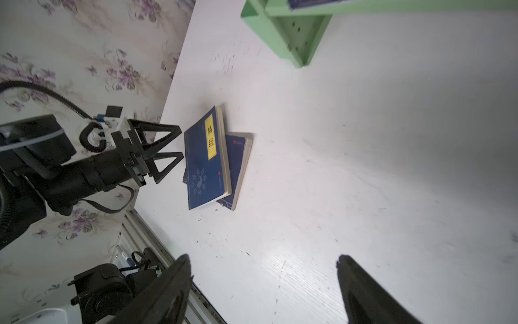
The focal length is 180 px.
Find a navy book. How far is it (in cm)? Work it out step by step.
Position in the image: (209, 188)
Endpoints: (202, 118), (210, 201)
Size in pixels = sqrt((210 - 202)^2 + (201 - 118)^2) = 83 px
Real size: about 18.6 cm
Depth = focal length * real size / size in pixels = 180 * 18.6 / 83 = 40.3 cm
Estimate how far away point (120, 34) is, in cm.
54.3
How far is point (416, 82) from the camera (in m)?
0.217
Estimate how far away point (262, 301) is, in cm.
28.2
